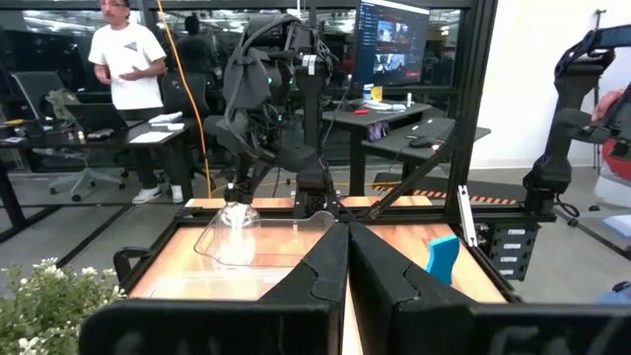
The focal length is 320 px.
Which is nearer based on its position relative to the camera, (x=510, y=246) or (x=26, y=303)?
(x=26, y=303)

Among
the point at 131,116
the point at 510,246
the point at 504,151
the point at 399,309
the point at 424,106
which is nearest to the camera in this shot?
the point at 399,309

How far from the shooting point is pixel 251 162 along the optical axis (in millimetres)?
551

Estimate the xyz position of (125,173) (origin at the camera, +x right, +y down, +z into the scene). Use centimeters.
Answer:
(-191.8, -8.3, 316.0)

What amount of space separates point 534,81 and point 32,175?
16.779 ft

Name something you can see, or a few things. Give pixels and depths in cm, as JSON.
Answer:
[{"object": "bottle", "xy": [238, 211], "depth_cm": 57.9}, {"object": "person", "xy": [129, 69], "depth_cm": 220.2}]

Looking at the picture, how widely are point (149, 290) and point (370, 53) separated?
3.910ft

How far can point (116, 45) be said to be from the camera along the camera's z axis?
215.0 centimetres

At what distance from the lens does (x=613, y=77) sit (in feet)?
9.498

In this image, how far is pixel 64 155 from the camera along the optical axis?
126.49 inches

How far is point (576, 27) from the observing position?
283.3 centimetres

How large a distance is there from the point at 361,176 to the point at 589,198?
2.334m

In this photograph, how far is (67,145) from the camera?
1.771 metres

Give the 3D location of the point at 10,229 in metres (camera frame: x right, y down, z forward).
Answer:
(-2.176, 0.338, 2.235)

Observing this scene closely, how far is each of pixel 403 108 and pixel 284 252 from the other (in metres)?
1.126

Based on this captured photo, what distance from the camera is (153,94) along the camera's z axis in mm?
2314

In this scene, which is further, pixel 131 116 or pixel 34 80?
pixel 34 80

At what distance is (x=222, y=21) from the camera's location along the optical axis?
315.8cm
